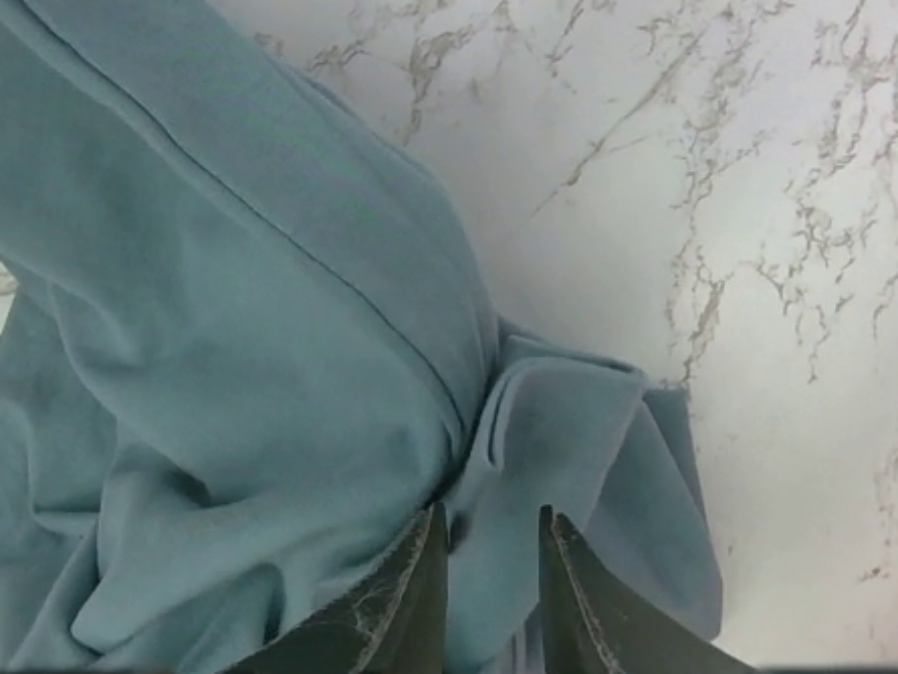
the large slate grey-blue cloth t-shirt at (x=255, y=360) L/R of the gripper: left
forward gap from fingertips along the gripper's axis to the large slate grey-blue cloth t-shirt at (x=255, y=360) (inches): 3.1
